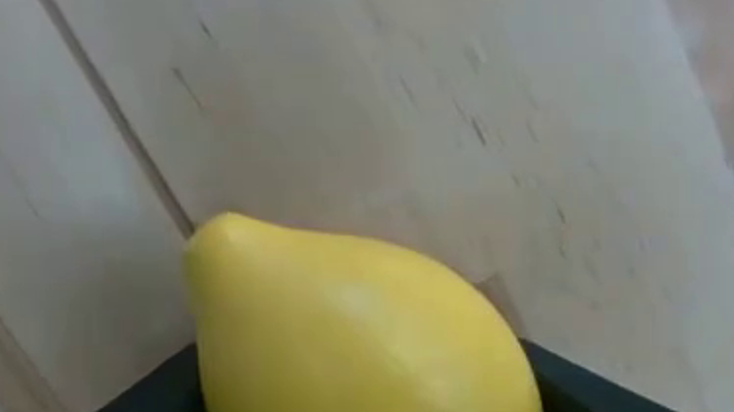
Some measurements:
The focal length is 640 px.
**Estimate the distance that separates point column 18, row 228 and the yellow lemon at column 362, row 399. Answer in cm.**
6.8 cm

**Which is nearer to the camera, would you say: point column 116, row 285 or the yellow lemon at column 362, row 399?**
the yellow lemon at column 362, row 399

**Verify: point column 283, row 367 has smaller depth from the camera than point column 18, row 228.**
yes

